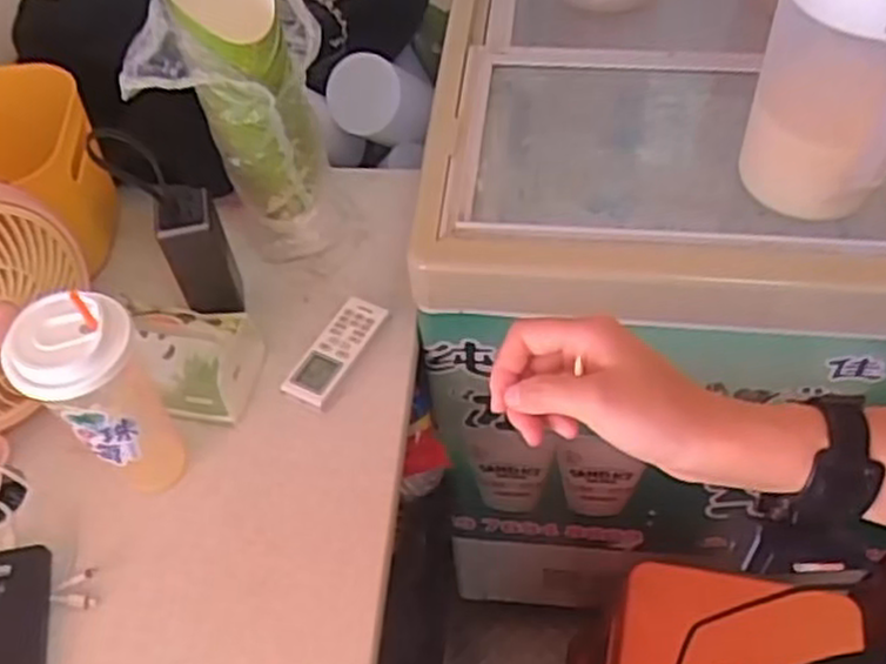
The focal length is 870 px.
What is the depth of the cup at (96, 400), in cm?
68.2
